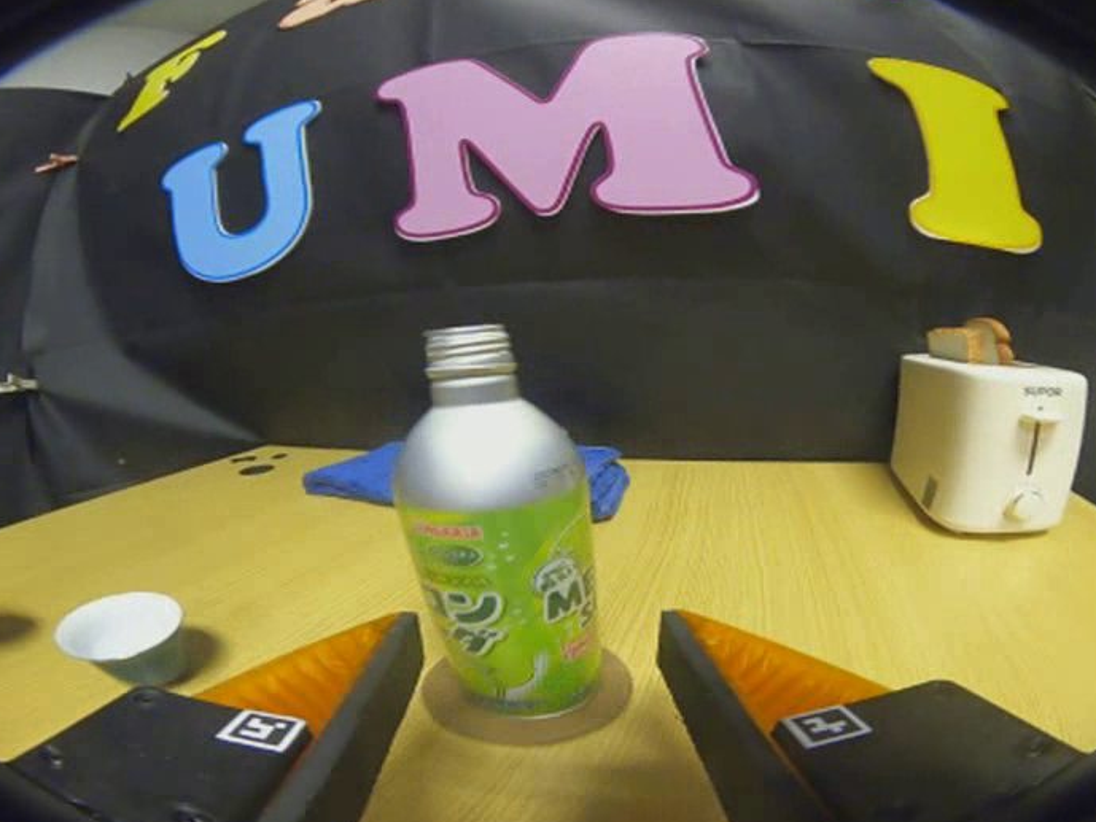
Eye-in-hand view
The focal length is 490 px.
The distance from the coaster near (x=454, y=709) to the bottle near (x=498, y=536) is 11 cm.
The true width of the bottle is 6 cm.
